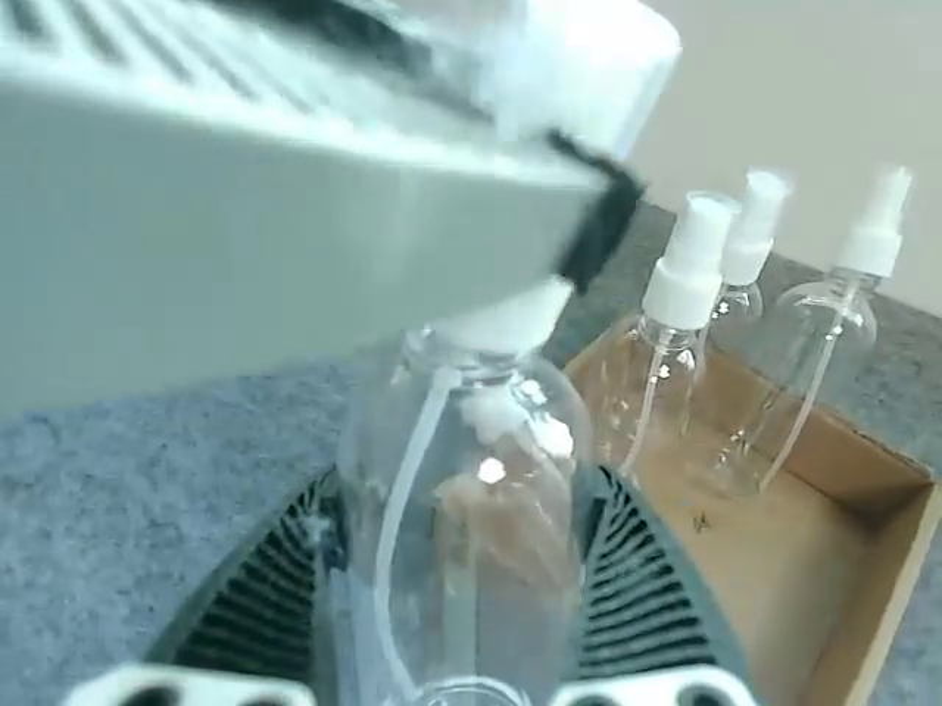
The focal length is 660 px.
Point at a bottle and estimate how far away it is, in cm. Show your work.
Pixel: (816, 337)
Edges: (718, 480), (901, 215)
Span in the image = √((901 - 718)² + (480 - 215)²) = 322 px
Physical span ≈ 13.7 cm
Distance = focal length × physical span / span in the image = 660 × 13.7 / 322 = 28.1 cm
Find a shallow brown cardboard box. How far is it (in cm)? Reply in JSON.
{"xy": [810, 565], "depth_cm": 28.6}
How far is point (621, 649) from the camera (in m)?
0.084
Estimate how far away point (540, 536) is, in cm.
10.7
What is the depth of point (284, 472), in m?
0.289
